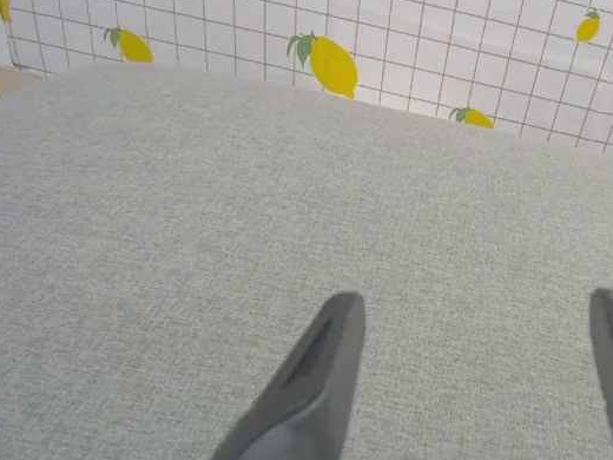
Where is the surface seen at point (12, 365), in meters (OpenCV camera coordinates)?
(-0.105, 0.050, 0.235)

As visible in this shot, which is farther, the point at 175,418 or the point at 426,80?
the point at 426,80

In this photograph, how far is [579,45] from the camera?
0.829 metres

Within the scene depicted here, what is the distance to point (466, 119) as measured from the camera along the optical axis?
3.107 feet

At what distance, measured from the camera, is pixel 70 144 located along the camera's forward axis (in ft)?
1.232

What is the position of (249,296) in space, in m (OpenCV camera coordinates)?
(-0.024, 0.029, 0.260)

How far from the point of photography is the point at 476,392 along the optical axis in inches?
8.45

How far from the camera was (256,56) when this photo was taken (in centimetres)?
101.4

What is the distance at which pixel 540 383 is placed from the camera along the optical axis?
0.217 m

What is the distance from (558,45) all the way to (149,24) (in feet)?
2.174

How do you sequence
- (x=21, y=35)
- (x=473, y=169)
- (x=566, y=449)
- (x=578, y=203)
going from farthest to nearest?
(x=21, y=35) > (x=473, y=169) > (x=578, y=203) > (x=566, y=449)

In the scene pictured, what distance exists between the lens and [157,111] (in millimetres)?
419

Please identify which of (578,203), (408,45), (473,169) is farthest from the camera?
(408,45)

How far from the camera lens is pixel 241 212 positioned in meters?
0.313

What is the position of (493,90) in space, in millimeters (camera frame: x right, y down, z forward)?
(299, -231, 908)

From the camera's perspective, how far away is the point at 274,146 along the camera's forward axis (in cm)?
37.9

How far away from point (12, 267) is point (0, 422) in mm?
84

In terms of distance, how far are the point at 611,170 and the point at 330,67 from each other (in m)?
0.650

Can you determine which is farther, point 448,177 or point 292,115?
point 292,115

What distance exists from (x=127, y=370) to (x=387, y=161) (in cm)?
20.6

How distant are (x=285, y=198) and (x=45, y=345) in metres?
0.133

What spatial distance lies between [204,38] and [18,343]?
0.861 meters
